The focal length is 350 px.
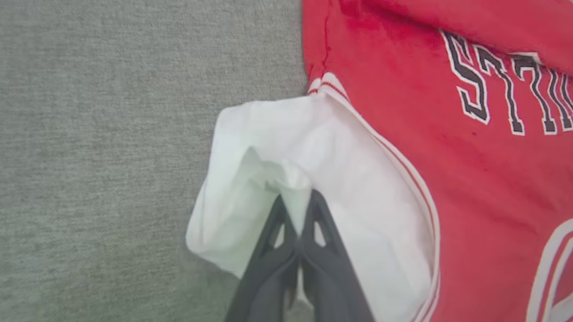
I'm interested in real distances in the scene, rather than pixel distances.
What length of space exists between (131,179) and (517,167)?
0.693ft

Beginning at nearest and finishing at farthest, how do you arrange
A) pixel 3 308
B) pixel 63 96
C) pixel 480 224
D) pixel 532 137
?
pixel 3 308
pixel 63 96
pixel 480 224
pixel 532 137

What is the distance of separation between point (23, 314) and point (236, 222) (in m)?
0.076

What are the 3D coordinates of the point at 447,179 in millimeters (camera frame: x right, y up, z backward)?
(88, -10, -185)

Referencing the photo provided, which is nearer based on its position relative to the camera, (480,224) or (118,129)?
(118,129)

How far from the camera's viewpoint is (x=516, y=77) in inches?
9.25

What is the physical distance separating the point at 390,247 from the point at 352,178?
37 mm

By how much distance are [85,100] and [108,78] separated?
14 millimetres

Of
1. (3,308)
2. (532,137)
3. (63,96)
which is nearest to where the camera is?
(3,308)

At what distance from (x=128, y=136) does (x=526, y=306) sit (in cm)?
21.6

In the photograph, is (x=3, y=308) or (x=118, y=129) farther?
(x=118, y=129)

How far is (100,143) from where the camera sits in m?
0.143

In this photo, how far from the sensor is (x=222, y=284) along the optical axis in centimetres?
14.0

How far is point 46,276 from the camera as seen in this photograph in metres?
0.123

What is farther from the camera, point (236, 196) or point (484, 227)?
point (484, 227)

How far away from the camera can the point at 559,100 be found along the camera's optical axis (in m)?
0.244

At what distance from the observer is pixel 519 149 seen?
0.210 m

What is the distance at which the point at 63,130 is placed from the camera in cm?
14.0

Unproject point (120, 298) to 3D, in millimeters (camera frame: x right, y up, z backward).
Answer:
(-60, -50, -128)

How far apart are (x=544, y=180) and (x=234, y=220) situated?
7.89 inches

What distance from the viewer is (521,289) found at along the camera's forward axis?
17.7cm

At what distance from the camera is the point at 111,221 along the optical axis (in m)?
0.135

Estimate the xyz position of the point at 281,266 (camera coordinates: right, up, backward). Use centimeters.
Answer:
(-0.1, -2.3, -7.5)
